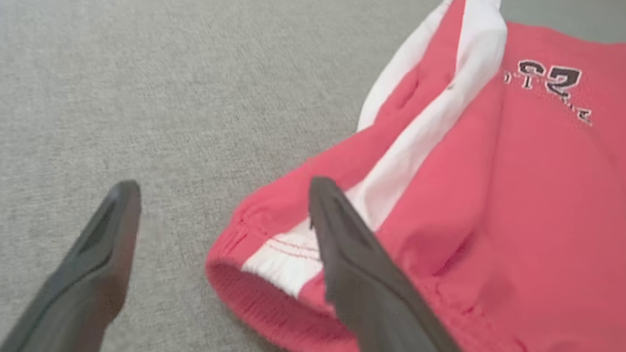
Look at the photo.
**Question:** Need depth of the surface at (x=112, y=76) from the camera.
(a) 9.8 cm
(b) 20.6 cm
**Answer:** (b)

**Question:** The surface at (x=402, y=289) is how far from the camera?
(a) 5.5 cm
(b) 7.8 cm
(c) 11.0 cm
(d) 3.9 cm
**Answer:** (b)

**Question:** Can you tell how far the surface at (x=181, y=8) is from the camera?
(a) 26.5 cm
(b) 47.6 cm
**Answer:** (a)

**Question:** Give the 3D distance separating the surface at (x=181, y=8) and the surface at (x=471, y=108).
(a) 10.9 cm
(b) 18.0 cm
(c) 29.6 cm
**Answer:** (b)

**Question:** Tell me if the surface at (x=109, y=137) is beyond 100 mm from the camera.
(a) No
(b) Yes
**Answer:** (b)

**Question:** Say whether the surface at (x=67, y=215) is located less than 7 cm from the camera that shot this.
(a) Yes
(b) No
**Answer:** (b)

